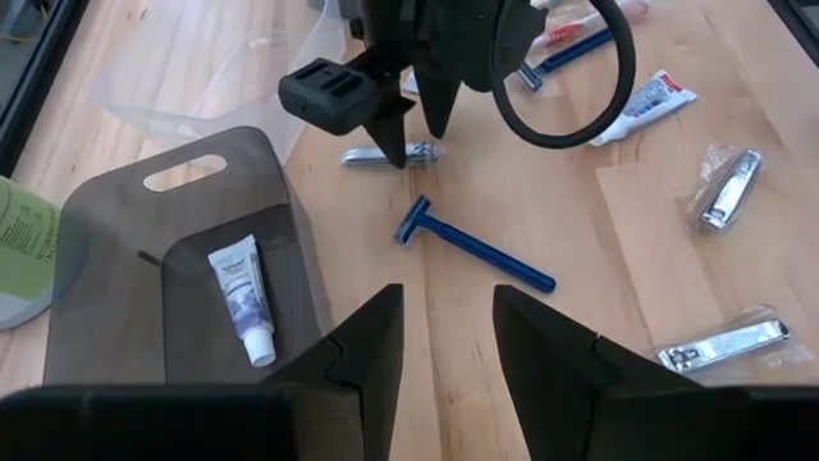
Measuring distance in pixels from the image's bottom edge, which of the white toothpaste tube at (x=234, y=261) or the white cap at (x=257, y=339) is farther?
Answer: The white toothpaste tube.
If each half of the frame held a separate inventory, which half's inventory, right or left, would contain the white cap at (x=257, y=339)?
Answer: Left.
